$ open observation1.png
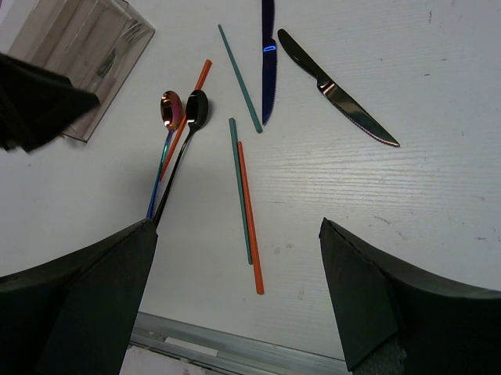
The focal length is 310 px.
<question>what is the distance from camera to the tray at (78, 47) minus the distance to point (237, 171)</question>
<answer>~16.0 cm.</answer>
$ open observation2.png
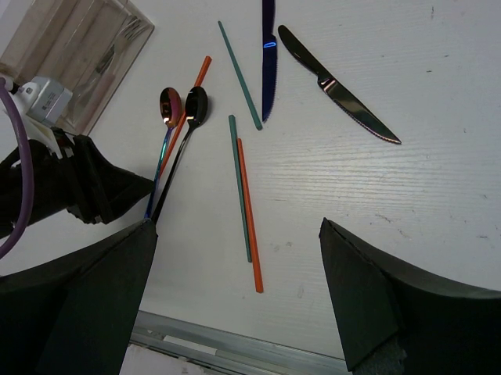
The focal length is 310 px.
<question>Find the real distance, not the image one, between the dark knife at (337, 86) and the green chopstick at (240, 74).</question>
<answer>~13.1 cm.</answer>
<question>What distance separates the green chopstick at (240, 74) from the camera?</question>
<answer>~40.5 cm.</answer>
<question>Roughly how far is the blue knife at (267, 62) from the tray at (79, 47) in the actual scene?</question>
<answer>~39.8 cm.</answer>
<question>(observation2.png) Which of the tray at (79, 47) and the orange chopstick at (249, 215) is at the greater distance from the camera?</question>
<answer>The tray.</answer>
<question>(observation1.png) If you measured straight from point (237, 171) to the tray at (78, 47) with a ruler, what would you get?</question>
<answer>~40.8 cm.</answer>
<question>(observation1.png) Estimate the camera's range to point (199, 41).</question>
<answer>~45.4 cm.</answer>
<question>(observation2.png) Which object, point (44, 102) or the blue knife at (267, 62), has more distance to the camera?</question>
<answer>The blue knife at (267, 62).</answer>
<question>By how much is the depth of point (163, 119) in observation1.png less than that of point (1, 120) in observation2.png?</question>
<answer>20.2 cm.</answer>
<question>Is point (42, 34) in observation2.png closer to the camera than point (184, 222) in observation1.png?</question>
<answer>No.</answer>
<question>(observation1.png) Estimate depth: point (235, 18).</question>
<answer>~43.4 cm.</answer>
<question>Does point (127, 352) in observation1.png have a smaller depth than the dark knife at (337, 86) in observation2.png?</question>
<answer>No.</answer>
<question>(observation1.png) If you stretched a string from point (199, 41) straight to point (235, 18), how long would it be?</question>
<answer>~6.2 cm.</answer>
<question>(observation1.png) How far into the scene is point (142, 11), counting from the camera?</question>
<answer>~52.1 cm.</answer>
